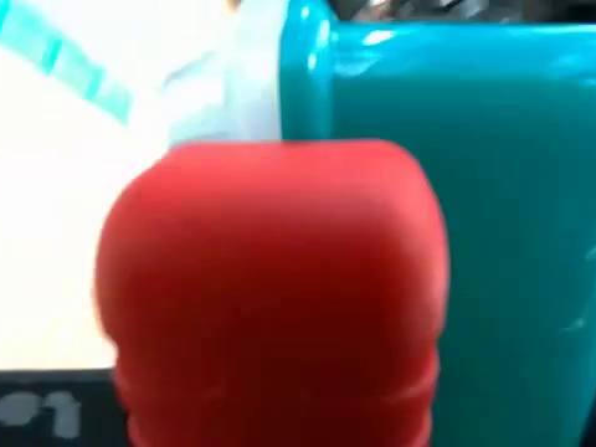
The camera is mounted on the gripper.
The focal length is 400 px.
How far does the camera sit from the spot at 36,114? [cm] 24.7 centimeters
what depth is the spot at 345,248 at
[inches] 1.8 inches
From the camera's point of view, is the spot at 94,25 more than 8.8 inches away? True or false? true
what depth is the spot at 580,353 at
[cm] 6.2 centimeters
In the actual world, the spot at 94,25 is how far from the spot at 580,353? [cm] 36.1 centimeters
